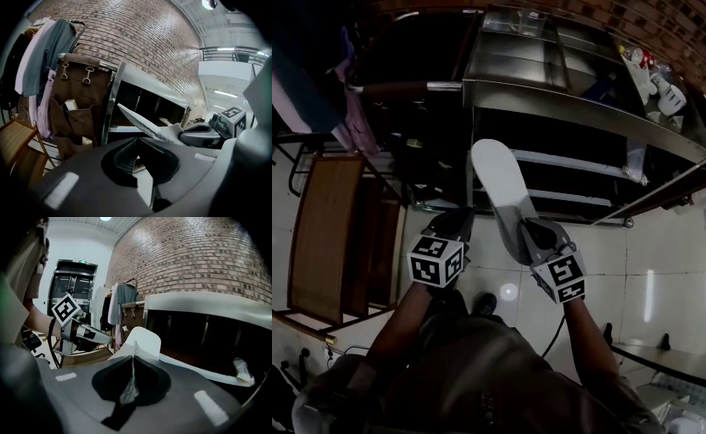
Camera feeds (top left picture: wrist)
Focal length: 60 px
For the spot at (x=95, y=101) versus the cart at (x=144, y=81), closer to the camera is the spot at (x=95, y=101).
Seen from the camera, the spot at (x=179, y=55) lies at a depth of 1042 millimeters.
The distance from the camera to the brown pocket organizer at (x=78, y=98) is 211 millimeters.
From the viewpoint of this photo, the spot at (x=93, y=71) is 202 millimeters away.
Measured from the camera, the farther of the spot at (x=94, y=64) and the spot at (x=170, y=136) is the spot at (x=94, y=64).
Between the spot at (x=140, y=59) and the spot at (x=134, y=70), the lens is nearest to the spot at (x=134, y=70).
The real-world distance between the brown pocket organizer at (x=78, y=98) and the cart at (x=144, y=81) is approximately 301 millimeters.
